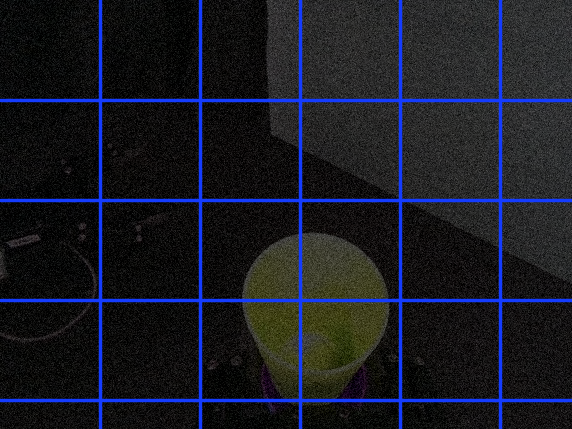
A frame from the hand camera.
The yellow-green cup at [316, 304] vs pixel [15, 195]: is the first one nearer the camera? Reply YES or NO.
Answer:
YES
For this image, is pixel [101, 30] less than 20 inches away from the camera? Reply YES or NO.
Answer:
NO
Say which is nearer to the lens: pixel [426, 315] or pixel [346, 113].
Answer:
Between pixel [346, 113] and pixel [426, 315], the nearer to the camera turns out to be pixel [426, 315].
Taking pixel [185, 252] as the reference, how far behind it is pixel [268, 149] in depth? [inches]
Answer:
Taking pixel [185, 252] as the reference, pixel [268, 149] is farther away by 6.2 inches.
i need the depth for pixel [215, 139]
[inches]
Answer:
From where the picture was taken, pixel [215, 139] is about 23.5 inches away.
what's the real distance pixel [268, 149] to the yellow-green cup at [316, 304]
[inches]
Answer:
distance from pixel [268, 149] to the yellow-green cup at [316, 304] is roughly 16.5 inches
